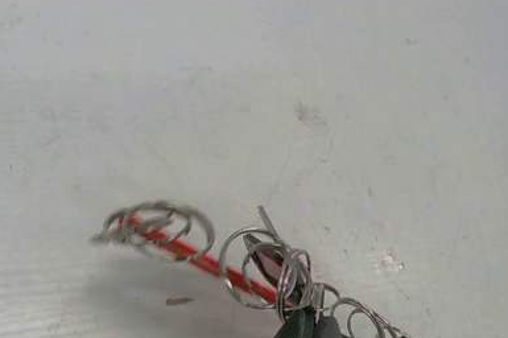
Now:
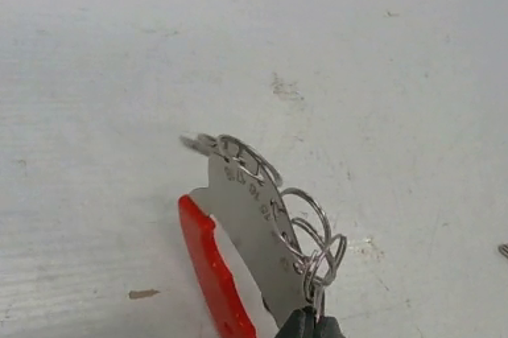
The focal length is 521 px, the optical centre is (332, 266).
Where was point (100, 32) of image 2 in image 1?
[144, 71]
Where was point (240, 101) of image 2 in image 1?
[268, 127]
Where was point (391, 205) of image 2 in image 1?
[411, 219]
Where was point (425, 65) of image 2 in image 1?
[444, 87]
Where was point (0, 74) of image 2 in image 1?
[60, 112]
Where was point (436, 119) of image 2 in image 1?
[455, 137]
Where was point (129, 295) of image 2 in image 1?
[167, 302]
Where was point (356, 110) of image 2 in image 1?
[377, 131]
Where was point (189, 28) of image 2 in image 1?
[221, 64]
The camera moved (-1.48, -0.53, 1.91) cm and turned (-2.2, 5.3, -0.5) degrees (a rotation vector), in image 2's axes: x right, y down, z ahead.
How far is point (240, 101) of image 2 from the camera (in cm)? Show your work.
In image 1: (268, 127)
Lens distortion: small
Corrected for the turn = (268, 127) rotated by (2.2, -5.3, 0.5) degrees = (219, 102)
Parallax in x = 219 - 240 = -21 px
Pixels from centre = 219 - 332 = -113 px
Depth = (focal length · move right - pixels from centre · move ahead) / parallax = (521 · (-1.48) - (-113) · 1.91) / (-21) = (-771.08 - (-215.83)) / (-21) = -555.25 / (-21) = 26.4 cm
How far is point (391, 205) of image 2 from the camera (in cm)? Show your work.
In image 1: (411, 219)
Lens distortion: small
Corrected for the turn = (411, 219) rotated by (2.2, -5.3, 0.5) degrees = (363, 200)
Parallax in x = 363 - 391 = -28 px
Pixels from centre = 363 - 332 = 31 px
Depth = (focal length · move right - pixels from centre · move ahead) / parallax = (521 · (-1.48) - 31 · 1.91) / (-28) = (-771.08 - 59.21) / (-28) = -830.29 / (-28) = 29.7 cm
